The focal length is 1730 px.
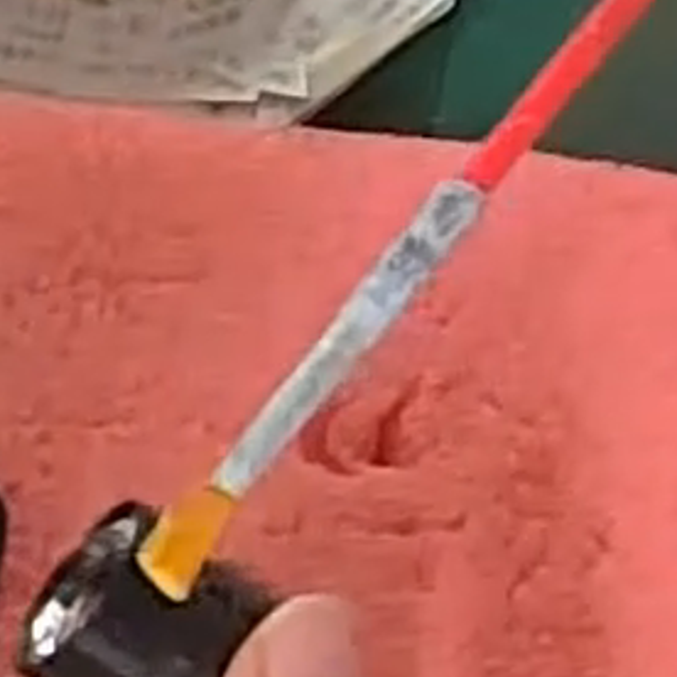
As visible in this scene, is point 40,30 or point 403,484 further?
point 40,30

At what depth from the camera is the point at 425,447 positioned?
0.283 m

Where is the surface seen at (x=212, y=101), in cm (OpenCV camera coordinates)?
(-2.4, -4.5, 33.0)

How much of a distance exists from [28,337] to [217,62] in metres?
0.070

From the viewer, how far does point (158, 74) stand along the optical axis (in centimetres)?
33.4

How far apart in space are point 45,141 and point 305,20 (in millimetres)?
57

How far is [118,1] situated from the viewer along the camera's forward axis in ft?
1.114

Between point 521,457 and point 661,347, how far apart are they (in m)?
0.032

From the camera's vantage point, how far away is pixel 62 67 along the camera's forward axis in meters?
0.336

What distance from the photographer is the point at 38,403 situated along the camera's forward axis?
0.957 feet

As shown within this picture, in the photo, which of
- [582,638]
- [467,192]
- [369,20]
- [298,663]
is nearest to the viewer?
[298,663]

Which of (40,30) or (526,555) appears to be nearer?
(526,555)

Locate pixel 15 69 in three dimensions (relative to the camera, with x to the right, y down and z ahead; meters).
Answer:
(-0.062, -0.052, 0.336)

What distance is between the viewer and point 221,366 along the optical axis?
0.962 ft

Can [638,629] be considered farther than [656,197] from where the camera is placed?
No

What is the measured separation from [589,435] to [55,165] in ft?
0.350

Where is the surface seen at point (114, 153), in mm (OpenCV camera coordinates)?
(-40, -33, 313)

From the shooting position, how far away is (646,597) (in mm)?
268

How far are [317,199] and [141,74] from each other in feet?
0.167

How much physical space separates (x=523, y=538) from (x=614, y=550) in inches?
0.56

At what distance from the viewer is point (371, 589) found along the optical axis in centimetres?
27.3

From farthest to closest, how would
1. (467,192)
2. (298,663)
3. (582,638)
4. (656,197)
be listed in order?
1. (656,197)
2. (582,638)
3. (467,192)
4. (298,663)

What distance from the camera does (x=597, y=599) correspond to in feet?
0.882
